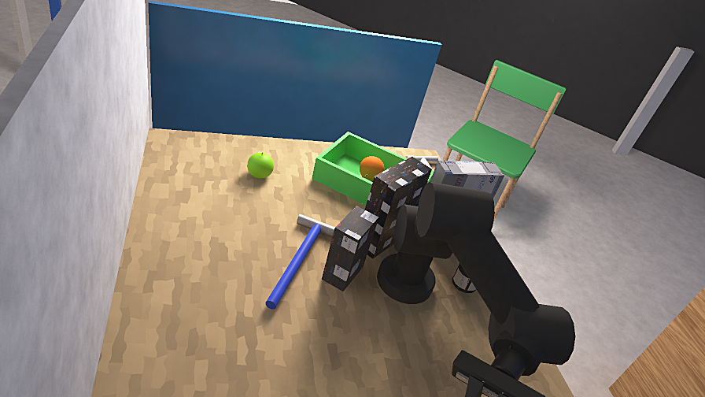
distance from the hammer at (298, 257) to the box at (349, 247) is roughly 156 millimeters
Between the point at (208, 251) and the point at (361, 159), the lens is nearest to the point at (208, 251).
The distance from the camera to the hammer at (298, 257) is 1168 millimeters.
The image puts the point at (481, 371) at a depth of 832 millimeters.
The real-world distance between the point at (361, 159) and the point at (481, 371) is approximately 876 millimeters.
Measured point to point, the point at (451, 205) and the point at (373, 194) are 308 millimeters apart.
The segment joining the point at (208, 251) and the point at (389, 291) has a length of 425 millimeters.
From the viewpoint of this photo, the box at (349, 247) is 1072 millimeters away.
